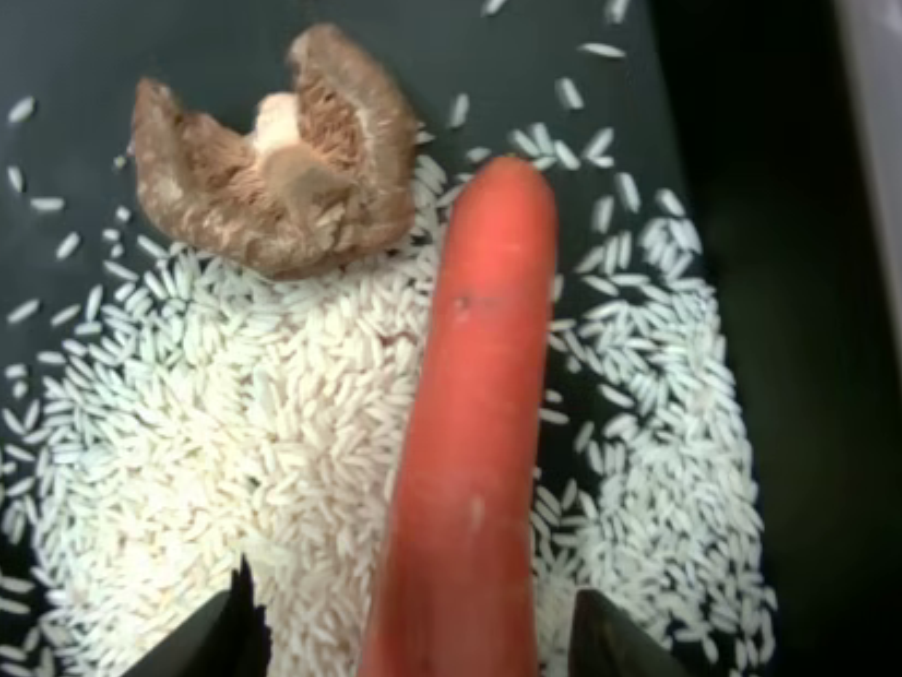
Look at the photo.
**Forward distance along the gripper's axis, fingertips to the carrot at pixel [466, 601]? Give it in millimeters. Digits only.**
6

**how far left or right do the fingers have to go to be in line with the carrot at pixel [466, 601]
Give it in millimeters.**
8 right

